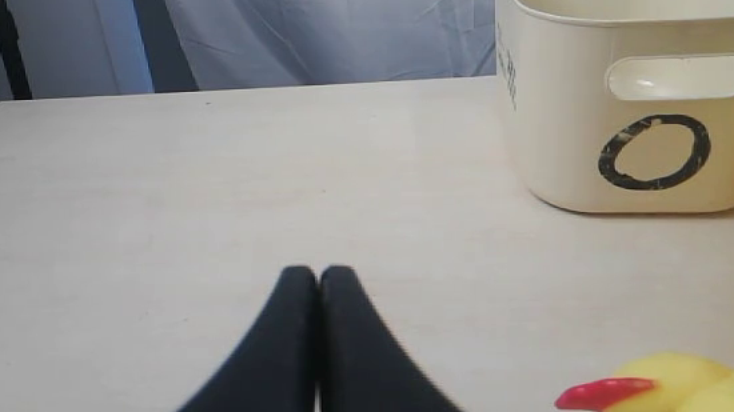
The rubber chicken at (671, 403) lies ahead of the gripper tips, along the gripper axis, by 109mm.
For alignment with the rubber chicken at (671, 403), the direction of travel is right.
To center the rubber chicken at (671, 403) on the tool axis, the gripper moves 141mm to the right and 120mm down.
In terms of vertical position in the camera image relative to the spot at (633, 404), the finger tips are further up.
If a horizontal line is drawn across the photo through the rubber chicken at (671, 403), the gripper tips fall above it.
